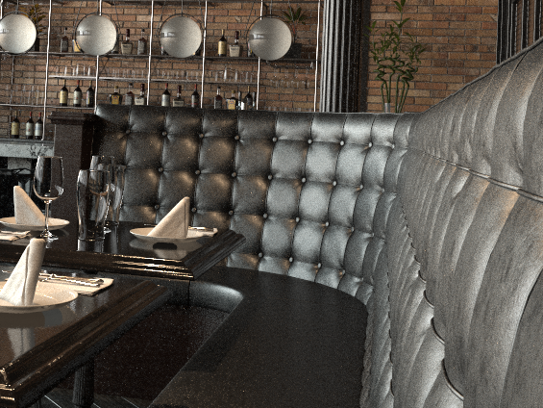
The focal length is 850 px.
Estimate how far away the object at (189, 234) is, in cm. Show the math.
Opposite edges: (147, 233), (217, 232)
Actual size ≈ 23.6 cm
Size in pixels = sqrt((217 - 147)^2 + (233 - 232)^2) = 70 px
Depth = focal length * actual size / size in pixels = 850 * 23.6 / 70 = 286.6 cm
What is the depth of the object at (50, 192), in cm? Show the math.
Opposite edges: (45, 155), (49, 238)
Actual size ≈ 25.2 cm
Size in pixels = sqrt((49 - 45)^2 + (238 - 155)^2) = 83 px
Depth = focal length * actual size / size in pixels = 850 * 25.2 / 83 = 258.1 cm
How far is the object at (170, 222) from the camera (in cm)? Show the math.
Opposite edges: (130, 231), (189, 199)
Actual size ≈ 21.3 cm
Size in pixels = sqrt((189 - 130)^2 + (231 - 199)^2) = 67 px
Depth = focal length * actual size / size in pixels = 850 * 21.3 / 67 = 270.2 cm
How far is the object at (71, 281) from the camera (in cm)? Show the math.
Opposite edges: (39, 278), (112, 284)
Actual size ≈ 16.0 cm
Size in pixels = sqrt((112 - 39)^2 + (284 - 278)^2) = 73 px
Depth = focal length * actual size / size in pixels = 850 * 16.0 / 73 = 186.3 cm
